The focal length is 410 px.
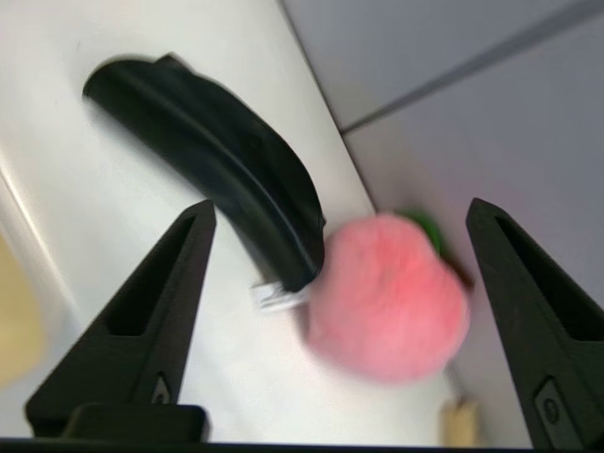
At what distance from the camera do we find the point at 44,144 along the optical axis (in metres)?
0.294

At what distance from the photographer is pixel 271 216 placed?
13.18 inches

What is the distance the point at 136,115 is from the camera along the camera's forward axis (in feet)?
1.014

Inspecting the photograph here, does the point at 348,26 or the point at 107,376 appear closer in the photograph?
the point at 107,376

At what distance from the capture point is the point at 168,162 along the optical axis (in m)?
0.328

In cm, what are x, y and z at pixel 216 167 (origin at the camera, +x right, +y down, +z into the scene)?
(-6.8, -4.7, 32.2)

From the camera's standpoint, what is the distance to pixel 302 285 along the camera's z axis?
35.9cm

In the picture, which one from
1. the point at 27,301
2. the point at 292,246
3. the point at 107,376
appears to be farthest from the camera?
the point at 292,246

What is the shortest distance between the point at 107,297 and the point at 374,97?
0.982 feet

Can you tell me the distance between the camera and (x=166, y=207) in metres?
0.329

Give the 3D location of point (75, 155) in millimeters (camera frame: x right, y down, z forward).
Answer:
(-169, -53, 303)

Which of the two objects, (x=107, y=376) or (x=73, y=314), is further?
(x=73, y=314)

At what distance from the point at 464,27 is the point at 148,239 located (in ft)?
0.972

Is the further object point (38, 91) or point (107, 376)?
point (38, 91)

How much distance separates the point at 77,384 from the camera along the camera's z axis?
69 mm

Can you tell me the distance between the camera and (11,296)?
0.275 metres

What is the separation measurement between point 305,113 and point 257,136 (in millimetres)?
82

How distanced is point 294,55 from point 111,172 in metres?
0.210

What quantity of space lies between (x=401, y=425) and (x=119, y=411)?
1.371 feet

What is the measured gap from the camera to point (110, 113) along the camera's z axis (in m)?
0.312

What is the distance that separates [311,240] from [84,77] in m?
0.221

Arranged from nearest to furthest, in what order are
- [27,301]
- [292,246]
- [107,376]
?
[107,376]
[27,301]
[292,246]

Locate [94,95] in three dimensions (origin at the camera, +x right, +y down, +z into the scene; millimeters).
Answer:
(-158, -100, 307)
